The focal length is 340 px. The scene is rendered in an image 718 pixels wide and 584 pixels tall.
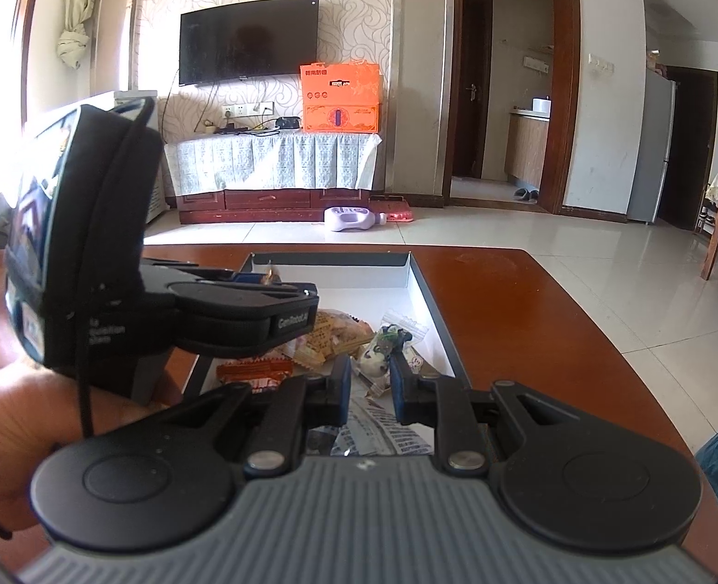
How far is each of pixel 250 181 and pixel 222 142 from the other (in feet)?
0.94

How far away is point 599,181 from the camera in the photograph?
224.5cm

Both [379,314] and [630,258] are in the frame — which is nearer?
[379,314]

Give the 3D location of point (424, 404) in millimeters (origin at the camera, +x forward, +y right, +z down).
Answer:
(91, 18, 31)

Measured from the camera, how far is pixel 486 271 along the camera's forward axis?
422mm

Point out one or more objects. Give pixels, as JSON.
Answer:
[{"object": "clear-wrapped panda candy", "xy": [378, 357]}]

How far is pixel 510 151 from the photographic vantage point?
3211 mm

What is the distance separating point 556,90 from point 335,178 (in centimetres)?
196.4

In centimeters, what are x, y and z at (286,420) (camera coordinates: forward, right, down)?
(7.1, -1.6, 2.8)

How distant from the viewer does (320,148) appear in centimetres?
170.0

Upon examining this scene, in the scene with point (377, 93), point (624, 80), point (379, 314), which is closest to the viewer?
point (379, 314)

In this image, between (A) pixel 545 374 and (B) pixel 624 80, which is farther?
(B) pixel 624 80

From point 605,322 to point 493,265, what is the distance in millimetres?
1077

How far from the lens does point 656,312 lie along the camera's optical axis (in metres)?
1.17

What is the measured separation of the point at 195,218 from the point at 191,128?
0.70 m

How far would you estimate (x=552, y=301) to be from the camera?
0.36m

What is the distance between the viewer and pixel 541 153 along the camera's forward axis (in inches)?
102.71

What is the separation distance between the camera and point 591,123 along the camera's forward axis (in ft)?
6.56
